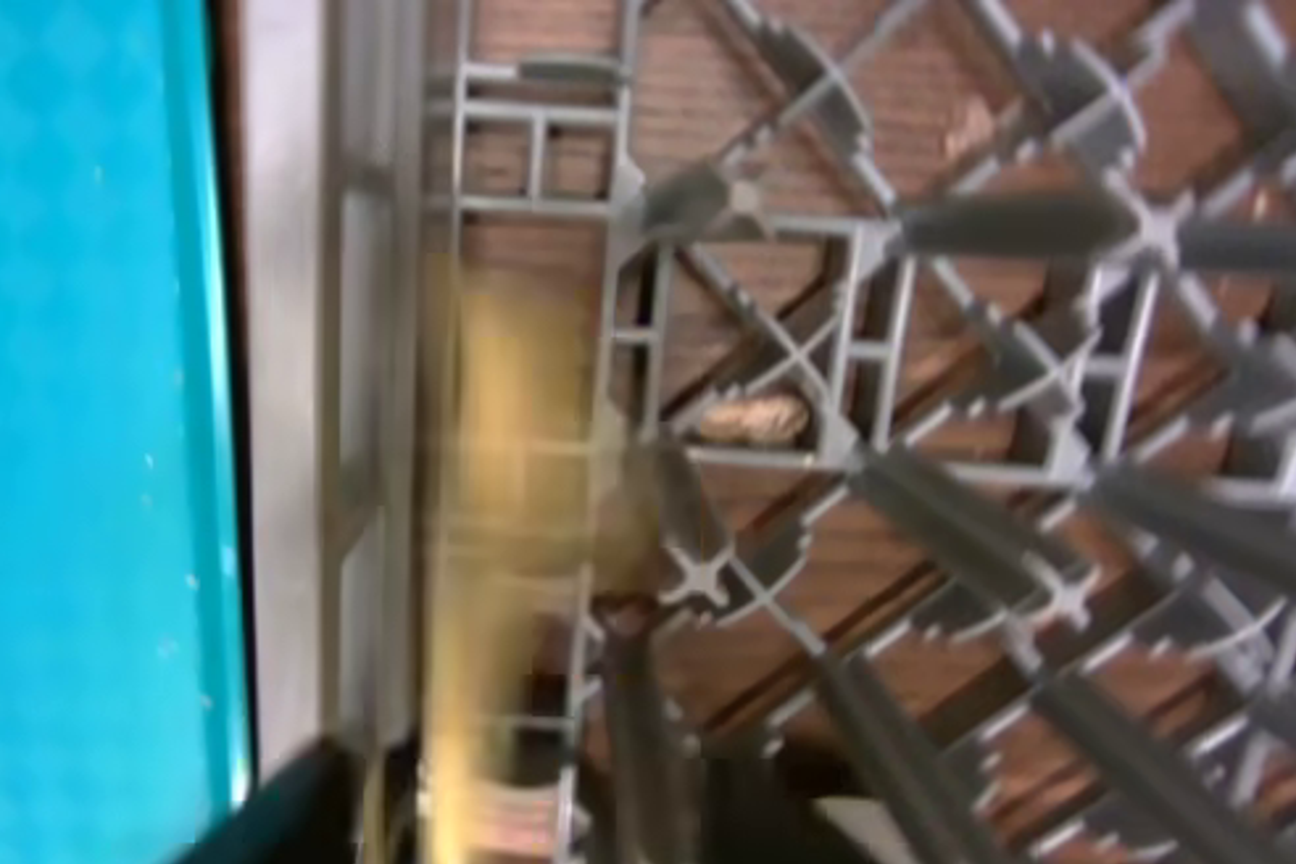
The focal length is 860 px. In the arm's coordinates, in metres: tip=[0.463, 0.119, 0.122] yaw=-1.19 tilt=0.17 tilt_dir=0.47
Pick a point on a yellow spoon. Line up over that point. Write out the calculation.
Yellow spoon: pixel (509, 528)
Going straight down, the gripper lands at: (533, 493)
Error right in the image ≈ -0.006 m
Error up in the image ≈ -0.009 m
Image right, in the arm's axes = (cos(yaw), sin(yaw)) = (cos(-1.19), sin(-1.19)) = (0.372, -0.928)
Image up, in the arm's axes = (-sin(yaw), cos(yaw)) = (0.928, 0.372)
Move = error right · image right + error up · image up = -0.006 · (0.372, -0.928) + (-0.009) · (0.928, 0.372) = (-0.011, 0.002) m
New position = tip + move = (0.463, 0.119) + (-0.011, 0.002) = (0.452, 0.121) m
Length of the move = √((-0.011)² + 0.002²) = 0.011 m
Lined up before the move (within 0.02 m)? 0.011 < 0.02, so yes
